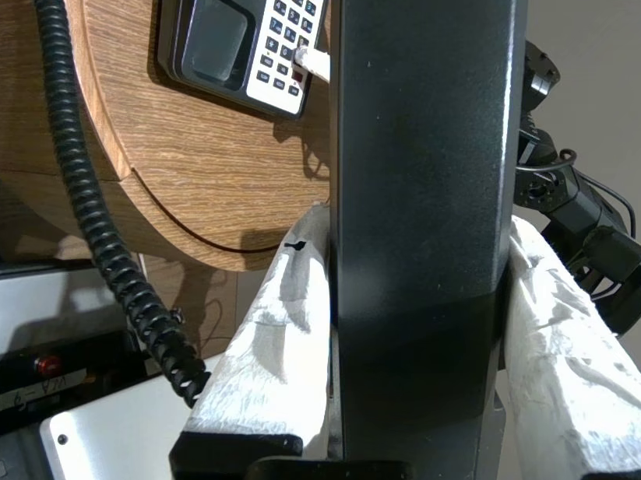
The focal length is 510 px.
Which is further off, the surface at column 385, row 104 or the surface at column 211, row 202?

The surface at column 211, row 202.

Camera-to-phone handset @ column 423, row 117 range?

Approx. 110 mm.

In this photo, does the surface at column 379, row 215 lie less than 200 mm from the point the shot was taken from? (Y/N)

Y.

Is the surface at column 107, row 457 nearer to the point the photo was taken from than the surface at column 438, row 139? (Y/N)

N.

If I'm looking through this camera, how far away is the surface at column 102, row 423?

Approx. 526 mm.

